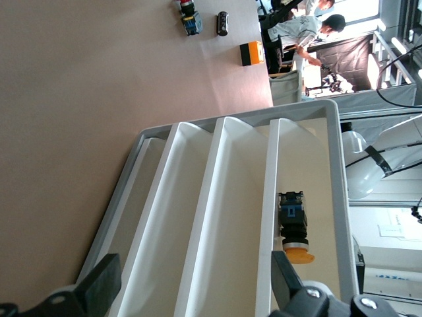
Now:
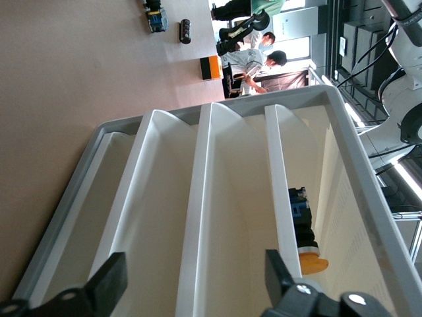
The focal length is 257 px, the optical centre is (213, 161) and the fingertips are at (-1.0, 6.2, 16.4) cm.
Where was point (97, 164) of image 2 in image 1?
[138, 165]
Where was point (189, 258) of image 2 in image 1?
[193, 252]
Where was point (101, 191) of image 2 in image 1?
[141, 188]
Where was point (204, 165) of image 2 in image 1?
[212, 173]
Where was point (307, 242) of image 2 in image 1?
[298, 238]
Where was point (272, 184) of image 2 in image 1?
[264, 191]
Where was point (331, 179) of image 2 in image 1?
[329, 185]
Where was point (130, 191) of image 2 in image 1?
[158, 192]
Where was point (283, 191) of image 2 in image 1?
[270, 198]
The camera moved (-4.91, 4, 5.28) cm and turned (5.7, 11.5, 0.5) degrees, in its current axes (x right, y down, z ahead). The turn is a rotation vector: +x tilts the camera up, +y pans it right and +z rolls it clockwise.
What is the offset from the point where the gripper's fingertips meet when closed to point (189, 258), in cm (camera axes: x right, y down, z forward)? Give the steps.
Match in image 1: (193, 252)
Lens distortion: small
Without the rotation = (193, 252) rotated by (-5.7, -11.5, -0.5) degrees = (138, 287)
Shift in x = 138 - 189 = -51 px
Pixels from centre = 138 - 213 = -75 px
Depth = (focal length * move right - pixels from centre * move ahead) / shift = (257 * (-4.91) - (-75) * 5.28) / (-51) = (-1261.87 - (-396)) / (-51) = -865.87 / (-51) = 17.0 cm
Right of the camera = (x - centre x) * depth / focal length = (189 - 213) * 17.0 / 257 = -1.6 cm
Down from the camera = (y - centre y) * depth / focal length = (258 - 161) * 17.0 / 257 = 6.4 cm
From the fingertips = (right, down, depth) - fingertips = (-1.6, 6.4, 17.0) - (-1.0, 6.2, 16.4) = (-0.6, 0.2, 0.6) cm
Between the fingers? yes
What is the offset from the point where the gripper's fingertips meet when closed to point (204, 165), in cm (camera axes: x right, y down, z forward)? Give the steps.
Match in image 1: (212, 173)
Lens distortion: small
Without the rotation = (212, 173) rotated by (-5.7, -11.5, -0.5) degrees = (160, 200)
Shift in x = 160 - 204 = -44 px
Pixels from centre = 160 - 213 = -53 px
Depth = (focal length * move right - pixels from centre * move ahead) / shift = (257 * (-4.91) - (-53) * 5.28) / (-44) = (-1261.87 - (-279.84)) / (-44) = -982.03 / (-44) = 22.3 cm
Right of the camera = (x - centre x) * depth / focal length = (204 - 213) * 22.3 / 257 = -0.8 cm
Down from the camera = (y - centre y) * depth / focal length = (165 - 161) * 22.3 / 257 = 0.3 cm
From the fingertips = (right, down, depth) - fingertips = (-0.8, 0.3, 22.3) - (-1.0, 6.2, 16.4) = (0.2, -5.9, 5.9) cm
Between the fingers? no
